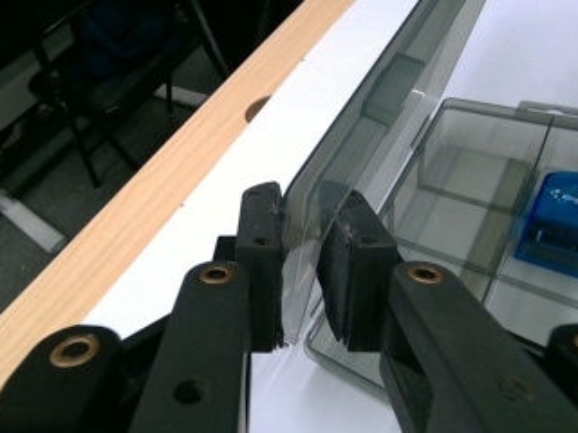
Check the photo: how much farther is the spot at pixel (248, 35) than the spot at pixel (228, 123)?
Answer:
107.4 centimeters
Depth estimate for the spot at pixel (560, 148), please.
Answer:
25.3 centimeters
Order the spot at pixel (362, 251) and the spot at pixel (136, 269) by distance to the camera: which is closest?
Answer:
the spot at pixel (362, 251)
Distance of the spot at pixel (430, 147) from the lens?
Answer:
27.6 centimeters
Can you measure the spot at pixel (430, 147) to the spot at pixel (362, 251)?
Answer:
21.7 centimeters
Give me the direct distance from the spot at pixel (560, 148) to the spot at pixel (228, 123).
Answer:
29.2 centimeters
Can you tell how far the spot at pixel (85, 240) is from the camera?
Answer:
35.6 centimeters
